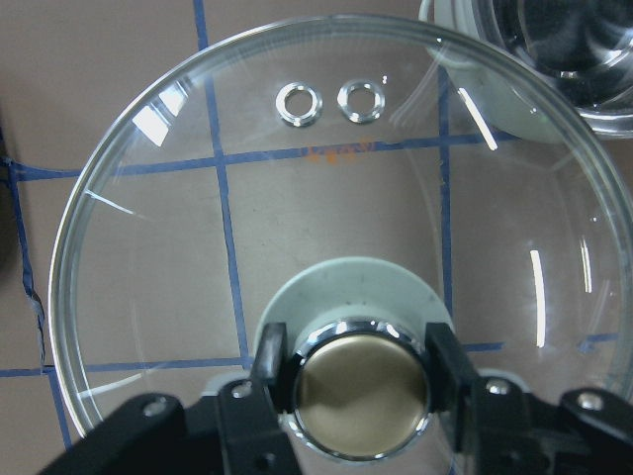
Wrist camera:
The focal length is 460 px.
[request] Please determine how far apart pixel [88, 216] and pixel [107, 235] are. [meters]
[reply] 0.352
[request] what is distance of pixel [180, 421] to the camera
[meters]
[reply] 0.104
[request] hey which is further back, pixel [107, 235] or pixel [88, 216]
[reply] pixel [107, 235]
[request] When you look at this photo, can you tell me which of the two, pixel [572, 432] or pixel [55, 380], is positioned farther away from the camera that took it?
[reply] pixel [55, 380]
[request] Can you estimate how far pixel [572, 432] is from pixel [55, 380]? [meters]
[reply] 0.602
